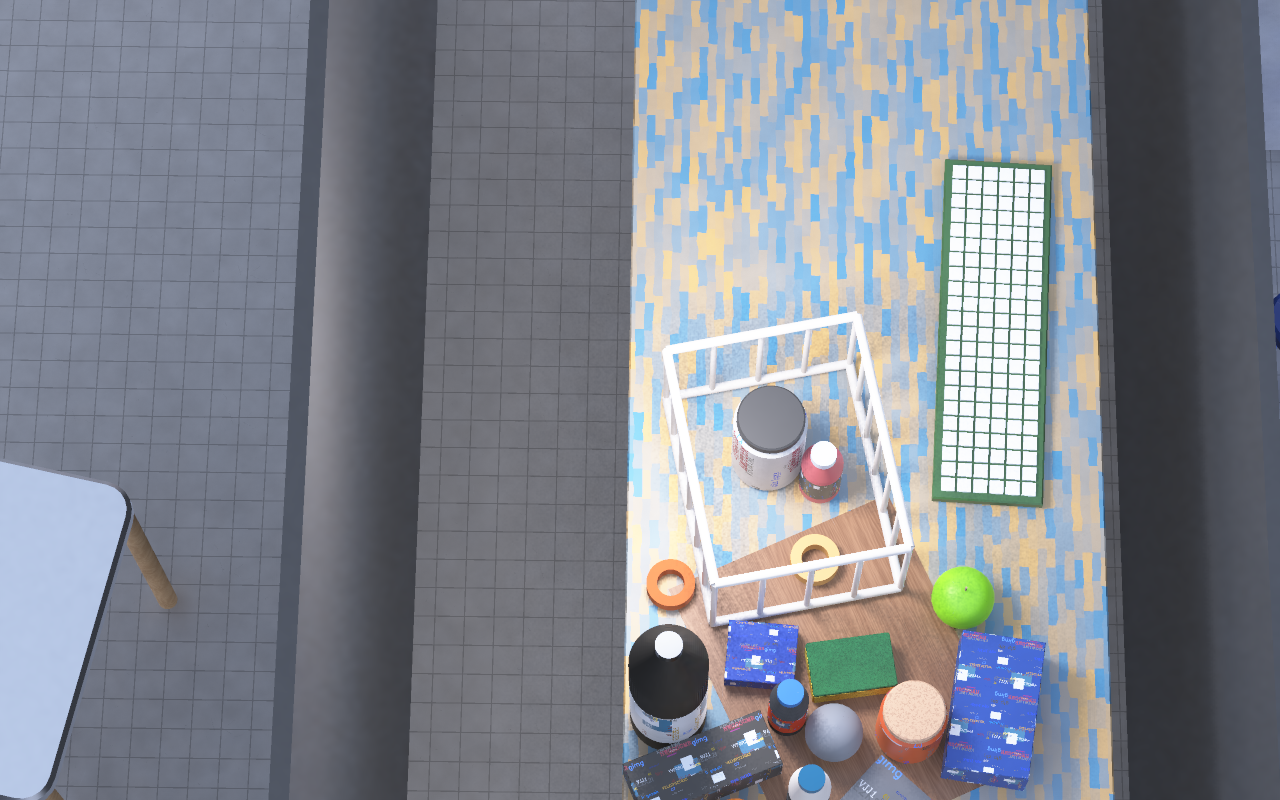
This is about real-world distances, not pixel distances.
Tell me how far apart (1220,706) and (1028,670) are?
0.29 metres

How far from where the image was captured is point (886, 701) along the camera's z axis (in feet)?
12.02

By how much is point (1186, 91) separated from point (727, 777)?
112.6 centimetres

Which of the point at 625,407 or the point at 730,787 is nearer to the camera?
the point at 730,787

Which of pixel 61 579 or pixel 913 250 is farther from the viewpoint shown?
pixel 61 579

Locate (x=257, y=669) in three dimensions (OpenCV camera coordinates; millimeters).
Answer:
(-548, 386, 4682)

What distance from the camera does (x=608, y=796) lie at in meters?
4.62

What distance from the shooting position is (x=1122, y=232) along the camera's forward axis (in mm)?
4755

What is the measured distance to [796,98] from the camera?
158.30 inches

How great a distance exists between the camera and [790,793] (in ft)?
11.91

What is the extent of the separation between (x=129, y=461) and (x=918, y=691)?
5.114 ft

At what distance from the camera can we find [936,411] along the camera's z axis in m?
3.87

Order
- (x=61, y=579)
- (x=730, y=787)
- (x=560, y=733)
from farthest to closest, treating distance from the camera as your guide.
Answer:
1. (x=560, y=733)
2. (x=61, y=579)
3. (x=730, y=787)

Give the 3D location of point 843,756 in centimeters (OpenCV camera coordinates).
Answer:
(23.1, 40.4, 370.5)

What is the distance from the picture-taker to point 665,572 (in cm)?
381.2

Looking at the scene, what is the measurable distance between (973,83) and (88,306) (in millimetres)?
1511

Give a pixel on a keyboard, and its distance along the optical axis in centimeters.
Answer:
(992,334), 390.3 centimeters

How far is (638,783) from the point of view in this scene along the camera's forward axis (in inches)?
145.07
